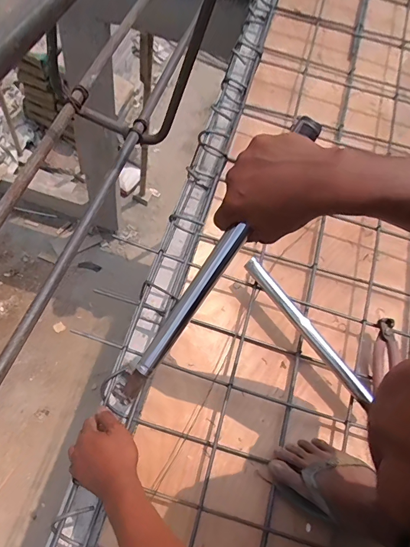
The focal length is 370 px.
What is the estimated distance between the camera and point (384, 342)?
0.69 meters

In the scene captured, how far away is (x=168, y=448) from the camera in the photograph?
563mm

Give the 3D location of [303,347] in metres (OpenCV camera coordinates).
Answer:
(0.184, 0.144, 0.695)

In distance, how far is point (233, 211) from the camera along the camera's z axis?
40.1 cm

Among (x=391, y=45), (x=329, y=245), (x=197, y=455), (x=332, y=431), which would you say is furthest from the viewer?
(x=391, y=45)

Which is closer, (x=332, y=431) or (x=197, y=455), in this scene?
(x=197, y=455)

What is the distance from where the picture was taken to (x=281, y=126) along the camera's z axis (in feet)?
3.22

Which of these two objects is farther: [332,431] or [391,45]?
[391,45]

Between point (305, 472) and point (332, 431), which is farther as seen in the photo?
point (332, 431)

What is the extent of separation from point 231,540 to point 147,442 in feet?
0.67

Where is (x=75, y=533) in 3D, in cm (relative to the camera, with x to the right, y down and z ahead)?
(-21.4, 43.2, 52.9)

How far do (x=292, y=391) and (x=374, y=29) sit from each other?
1.18 metres

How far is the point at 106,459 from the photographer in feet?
1.36

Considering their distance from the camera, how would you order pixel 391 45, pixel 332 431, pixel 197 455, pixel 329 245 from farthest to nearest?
pixel 391 45 → pixel 329 245 → pixel 332 431 → pixel 197 455

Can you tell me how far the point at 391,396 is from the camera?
24.2 cm

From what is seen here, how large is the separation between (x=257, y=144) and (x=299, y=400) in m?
0.45

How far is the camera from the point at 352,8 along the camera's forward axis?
1.30 m

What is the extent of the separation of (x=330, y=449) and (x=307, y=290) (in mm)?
327

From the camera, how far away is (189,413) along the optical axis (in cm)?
60.1

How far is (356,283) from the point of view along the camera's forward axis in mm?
795

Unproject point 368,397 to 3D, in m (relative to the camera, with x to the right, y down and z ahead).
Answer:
(0.271, 0.209, 0.607)

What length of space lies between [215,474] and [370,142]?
88.0 centimetres

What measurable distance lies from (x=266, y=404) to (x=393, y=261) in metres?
0.43
